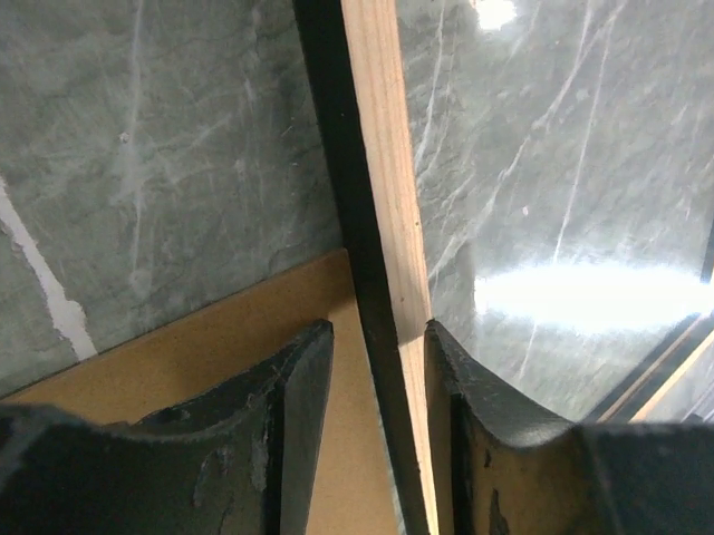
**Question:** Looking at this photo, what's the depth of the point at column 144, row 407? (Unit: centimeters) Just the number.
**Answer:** 13

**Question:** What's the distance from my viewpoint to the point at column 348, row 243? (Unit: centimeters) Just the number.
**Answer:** 15

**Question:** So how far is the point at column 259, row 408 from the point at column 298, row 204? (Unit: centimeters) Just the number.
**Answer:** 7

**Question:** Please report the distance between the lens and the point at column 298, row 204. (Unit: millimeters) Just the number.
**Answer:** 137

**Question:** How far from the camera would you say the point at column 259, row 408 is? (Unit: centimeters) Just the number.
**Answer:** 8

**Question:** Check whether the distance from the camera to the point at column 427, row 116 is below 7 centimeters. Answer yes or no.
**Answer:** no

